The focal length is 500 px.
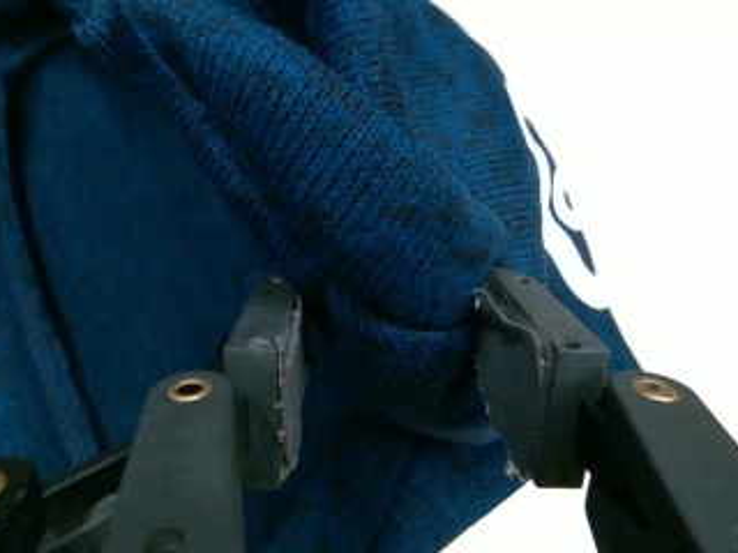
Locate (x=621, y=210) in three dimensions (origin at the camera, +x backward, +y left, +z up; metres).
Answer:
(-0.214, -0.106, 0.028)

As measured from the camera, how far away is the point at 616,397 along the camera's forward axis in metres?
0.069

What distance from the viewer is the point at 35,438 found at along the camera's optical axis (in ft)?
0.404

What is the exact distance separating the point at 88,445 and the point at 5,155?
0.106 m

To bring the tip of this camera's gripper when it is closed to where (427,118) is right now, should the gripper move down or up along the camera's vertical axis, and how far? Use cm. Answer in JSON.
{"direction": "up", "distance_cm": 4.4}

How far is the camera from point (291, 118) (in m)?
0.083

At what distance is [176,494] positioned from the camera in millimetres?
51

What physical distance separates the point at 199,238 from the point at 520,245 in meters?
0.101

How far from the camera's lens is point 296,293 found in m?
0.095

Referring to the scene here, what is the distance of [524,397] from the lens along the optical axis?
80 mm

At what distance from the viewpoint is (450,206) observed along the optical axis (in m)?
0.089

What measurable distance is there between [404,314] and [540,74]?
0.195m

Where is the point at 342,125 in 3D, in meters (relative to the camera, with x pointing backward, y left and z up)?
(-0.084, 0.005, 0.025)

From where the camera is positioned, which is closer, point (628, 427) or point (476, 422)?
point (628, 427)

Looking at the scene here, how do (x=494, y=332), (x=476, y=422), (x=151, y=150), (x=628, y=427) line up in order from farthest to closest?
(x=151, y=150) → (x=476, y=422) → (x=494, y=332) → (x=628, y=427)

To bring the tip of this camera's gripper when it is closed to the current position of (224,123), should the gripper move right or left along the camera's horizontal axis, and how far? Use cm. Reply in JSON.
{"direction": "left", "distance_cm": 3.0}

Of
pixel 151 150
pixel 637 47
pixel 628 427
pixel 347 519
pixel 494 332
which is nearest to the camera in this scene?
pixel 628 427

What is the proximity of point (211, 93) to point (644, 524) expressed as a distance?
0.295 ft

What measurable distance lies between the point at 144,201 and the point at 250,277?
0.153 feet

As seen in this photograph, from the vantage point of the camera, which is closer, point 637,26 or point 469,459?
point 469,459

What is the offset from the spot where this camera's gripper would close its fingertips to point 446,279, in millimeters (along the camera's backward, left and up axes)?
(20, -10, 6)

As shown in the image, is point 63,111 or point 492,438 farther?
point 63,111

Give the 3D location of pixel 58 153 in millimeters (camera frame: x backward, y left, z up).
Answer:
(-170, 109, 43)

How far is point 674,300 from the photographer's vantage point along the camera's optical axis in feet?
0.651

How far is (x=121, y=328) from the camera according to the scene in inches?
6.05

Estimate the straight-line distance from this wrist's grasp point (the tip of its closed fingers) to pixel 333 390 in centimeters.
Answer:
4.3

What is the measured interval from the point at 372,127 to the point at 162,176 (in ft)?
0.365
